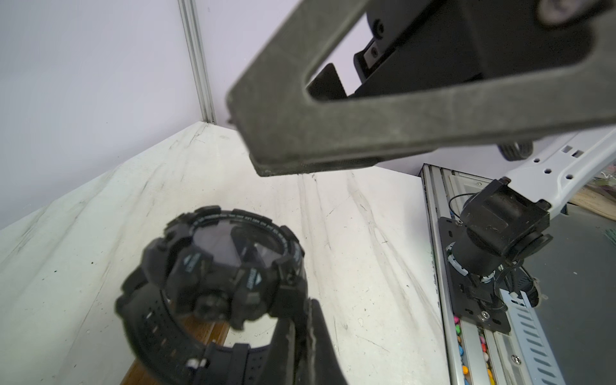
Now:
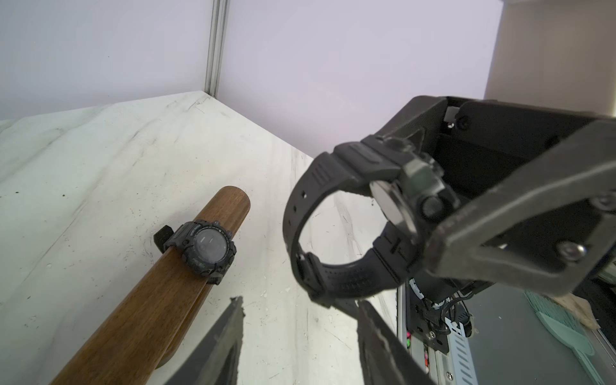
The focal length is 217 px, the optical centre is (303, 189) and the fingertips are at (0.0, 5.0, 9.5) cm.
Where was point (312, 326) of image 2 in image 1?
[341, 334]
